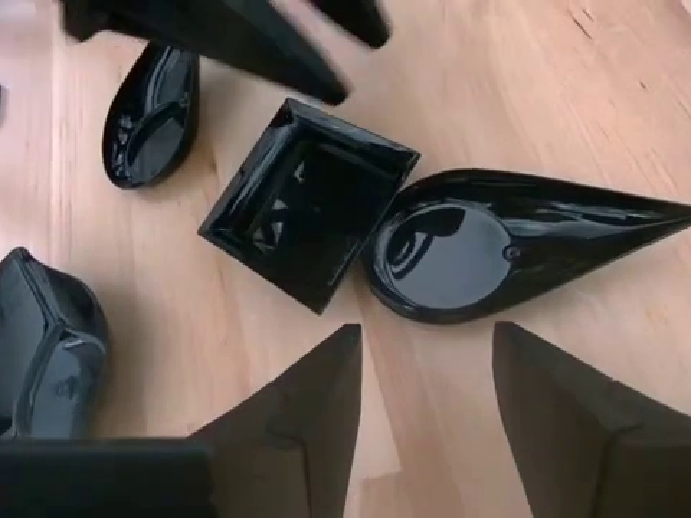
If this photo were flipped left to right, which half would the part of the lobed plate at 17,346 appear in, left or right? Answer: right
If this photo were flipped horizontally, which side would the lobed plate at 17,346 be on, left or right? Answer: right
